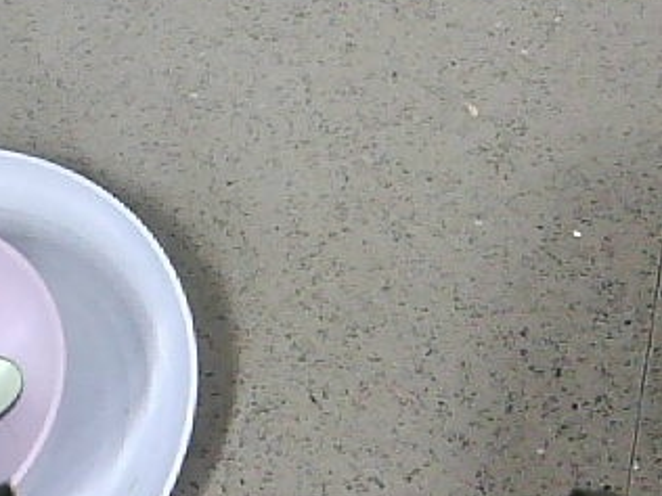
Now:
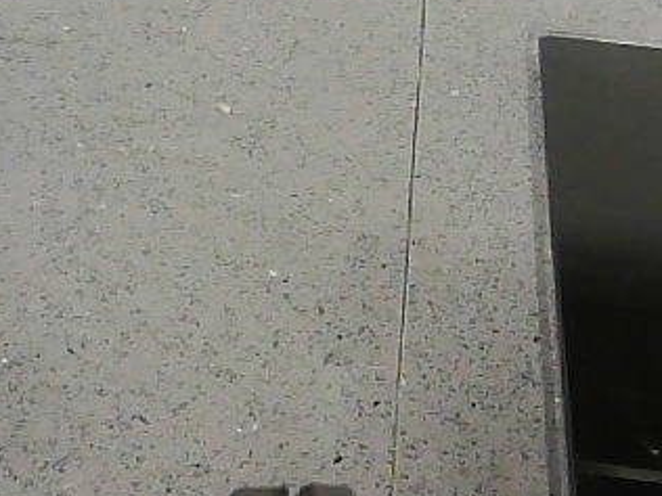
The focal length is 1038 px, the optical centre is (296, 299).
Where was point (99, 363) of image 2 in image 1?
[338, 416]
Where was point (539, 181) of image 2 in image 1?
out of view
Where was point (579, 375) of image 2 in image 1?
out of view
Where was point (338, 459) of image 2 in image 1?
out of view
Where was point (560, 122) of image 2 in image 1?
out of view
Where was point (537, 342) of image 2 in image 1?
out of view
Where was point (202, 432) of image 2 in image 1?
out of view
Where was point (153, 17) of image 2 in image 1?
out of view
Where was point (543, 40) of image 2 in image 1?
out of view
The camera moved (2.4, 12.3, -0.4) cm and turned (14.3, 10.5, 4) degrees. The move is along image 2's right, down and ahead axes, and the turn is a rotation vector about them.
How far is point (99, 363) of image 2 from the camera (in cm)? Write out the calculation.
Match in image 1: (338, 416)
Lens distortion: small
With the camera's turn undone = (338, 416) rotated by (-14.3, -10.5, -4) degrees = (161, 698)
Parallax in y = 698 − 363 = 335 px
Pixels from centre = 698 − 299 = 399 px
Depth = (focal length × move down − pixels from centre × move ahead) ÷ parallax = (1038 × 12.3 − 399 × (-0.4)) ÷ 335 = (12767.4 − (-159.6)) ÷ 335 = 12927 ÷ 335 = 38.6 cm
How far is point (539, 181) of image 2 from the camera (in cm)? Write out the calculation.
Match in image 1: out of view, so can't triangulate
Depth by eye ≈ 47.0 cm
